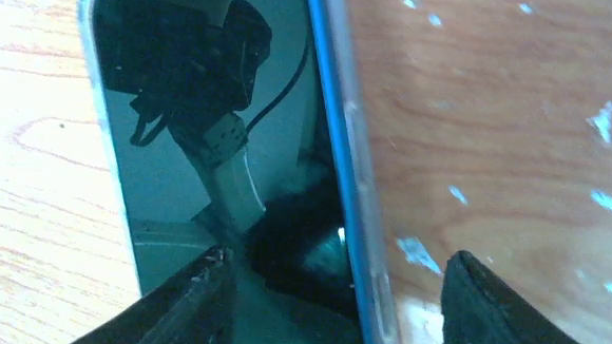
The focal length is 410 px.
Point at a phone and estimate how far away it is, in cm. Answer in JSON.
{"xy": [216, 31], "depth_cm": 10.2}
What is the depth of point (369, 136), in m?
0.11
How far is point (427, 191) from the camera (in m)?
0.11
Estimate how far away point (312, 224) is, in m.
0.10
